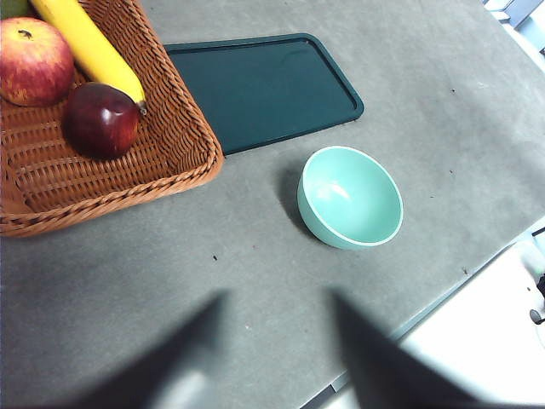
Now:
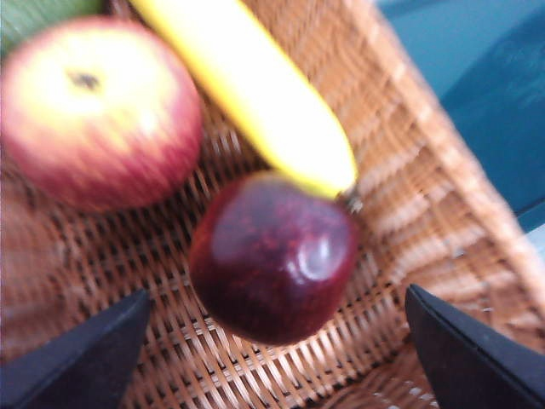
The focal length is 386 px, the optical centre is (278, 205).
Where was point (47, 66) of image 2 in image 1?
[10, 27]
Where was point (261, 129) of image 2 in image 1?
[100, 71]
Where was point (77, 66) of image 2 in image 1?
[23, 28]
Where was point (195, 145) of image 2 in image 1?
[69, 71]
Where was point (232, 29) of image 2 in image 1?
[90, 33]
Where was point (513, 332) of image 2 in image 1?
[200, 148]
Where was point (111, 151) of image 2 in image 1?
[34, 58]
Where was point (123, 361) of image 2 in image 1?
on the gripper
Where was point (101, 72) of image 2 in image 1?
[33, 32]
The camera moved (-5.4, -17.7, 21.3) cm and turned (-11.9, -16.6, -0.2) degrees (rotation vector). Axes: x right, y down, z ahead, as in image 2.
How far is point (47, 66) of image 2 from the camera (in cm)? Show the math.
Match in image 1: (10, 27)
Lens distortion: small
With the camera's turn undone = (10, 27) rotated by (11.9, 16.6, 0.2) degrees = (132, -46)
Shift in y = -46 − 66 = -112 px
Pixels from centre = -46 − 205 = -251 px
Depth = (focal length × move down − pixels from centre × move ahead) ÷ shift = (386 × (-17.7) − (-251) × 21.3) ÷ (-112) = (-6832.2 − (-5346.3)) ÷ (-112) = -1485.9 ÷ (-112) = 13.3 cm
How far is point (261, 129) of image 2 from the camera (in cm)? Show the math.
Match in image 1: (100, 71)
Lens distortion: small
With the camera's turn undone = (100, 71) rotated by (11.9, 16.6, 0.2) degrees = (213, -11)
Shift in y = -11 − 129 = -140 px
Pixels from centre = -11 − 205 = -216 px
Depth = (focal length × move down − pixels from centre × move ahead) ÷ shift = (386 × (-17.7) − (-216) × 21.3) ÷ (-140) = (-6832.2 − (-4600.8)) ÷ (-140) = -2231.4 ÷ (-140) = 15.9 cm
